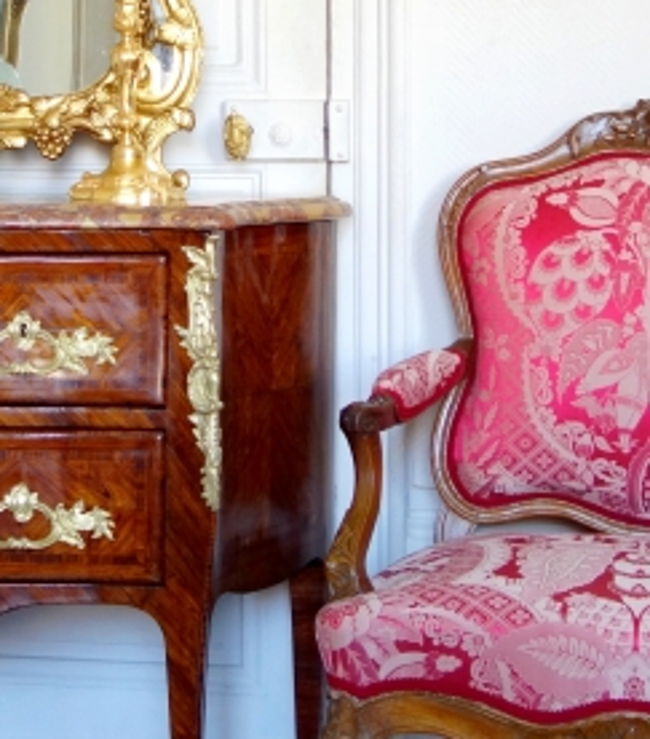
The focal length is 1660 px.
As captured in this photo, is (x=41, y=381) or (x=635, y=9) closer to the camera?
(x=41, y=381)

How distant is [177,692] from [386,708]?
336mm

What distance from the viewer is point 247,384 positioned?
7.81 feet

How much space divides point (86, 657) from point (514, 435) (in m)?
0.88

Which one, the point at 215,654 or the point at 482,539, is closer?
the point at 482,539

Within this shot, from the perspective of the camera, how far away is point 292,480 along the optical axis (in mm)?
2592

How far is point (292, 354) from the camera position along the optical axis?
2.55m

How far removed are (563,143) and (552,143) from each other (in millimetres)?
30

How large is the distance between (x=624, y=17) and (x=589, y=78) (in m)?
0.11

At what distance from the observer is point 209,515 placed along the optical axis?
2.24 meters

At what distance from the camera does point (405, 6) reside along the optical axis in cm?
273

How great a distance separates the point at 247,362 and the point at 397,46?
670 mm

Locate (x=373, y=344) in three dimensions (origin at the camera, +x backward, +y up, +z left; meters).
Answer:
(-2.80, 0.04, -0.08)

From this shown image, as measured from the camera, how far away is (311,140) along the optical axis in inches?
109

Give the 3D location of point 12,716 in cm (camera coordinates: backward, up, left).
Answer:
(-291, -59, 54)

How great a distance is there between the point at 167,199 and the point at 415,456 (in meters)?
0.60

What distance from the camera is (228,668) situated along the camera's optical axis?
286 centimetres

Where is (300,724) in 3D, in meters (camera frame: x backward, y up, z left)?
(-2.75, -0.57, 0.04)

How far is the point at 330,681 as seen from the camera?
2.12 m

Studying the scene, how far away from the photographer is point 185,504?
7.35 ft
